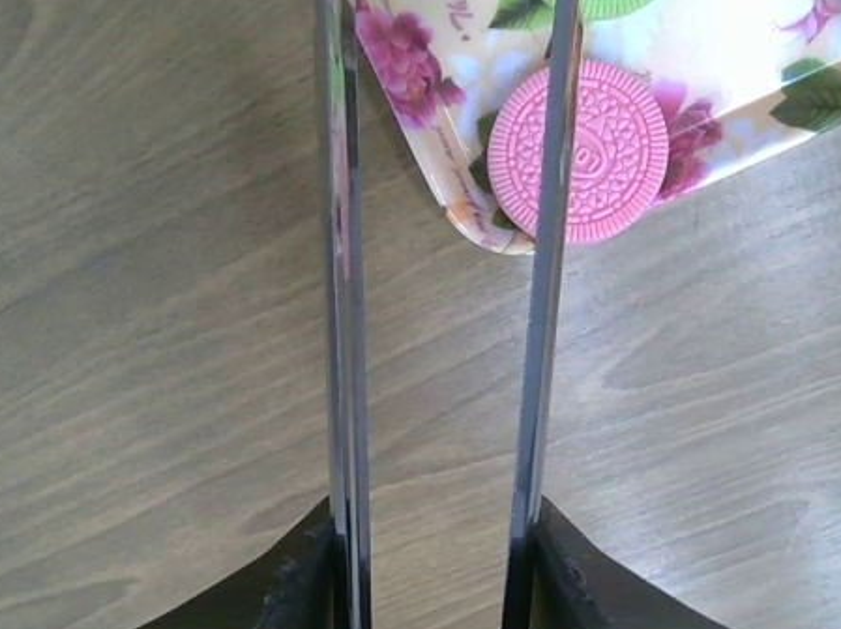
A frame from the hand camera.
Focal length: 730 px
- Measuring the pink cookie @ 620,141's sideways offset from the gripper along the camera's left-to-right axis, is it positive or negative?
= positive
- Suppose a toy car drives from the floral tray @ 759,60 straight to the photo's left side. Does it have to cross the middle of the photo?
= yes
